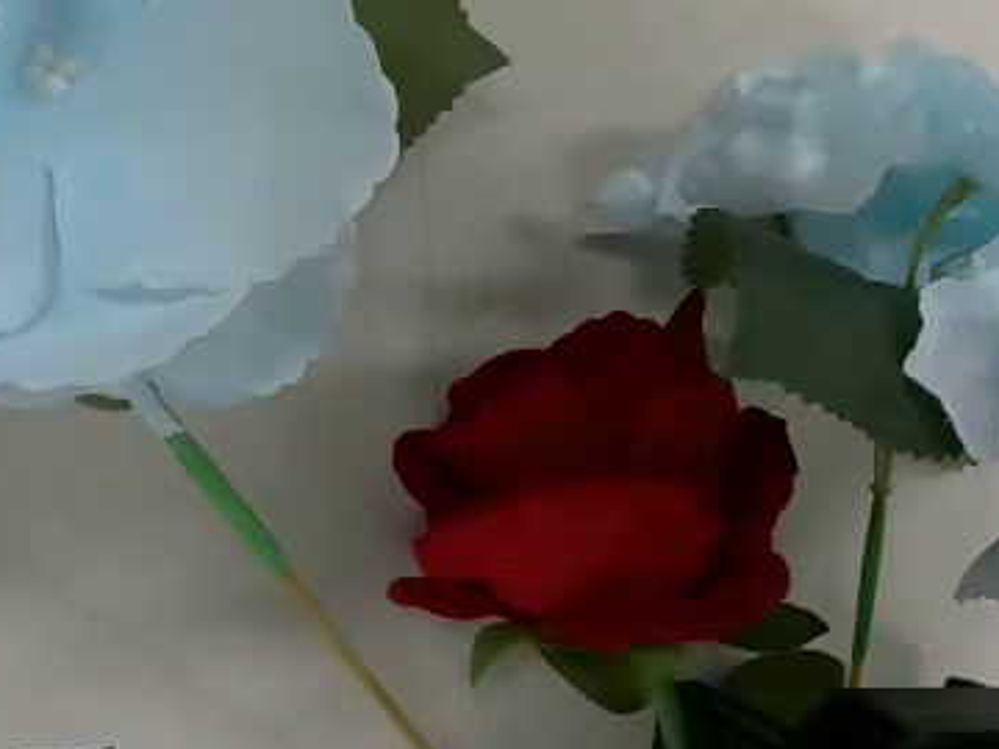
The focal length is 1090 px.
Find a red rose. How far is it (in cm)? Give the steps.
Location: (617, 481)
Endpoints: (394, 463), (791, 478)
Apparent size = √((791 - 394)² + (478 - 463)²) = 397 px
Real size ≈ 9.1 cm
Distance = focal length · real size / apparent size = 1090 · 9.1 / 397 = 25.0 cm
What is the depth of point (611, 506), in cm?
23.9
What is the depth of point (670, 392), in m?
0.252
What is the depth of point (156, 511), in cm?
23.2
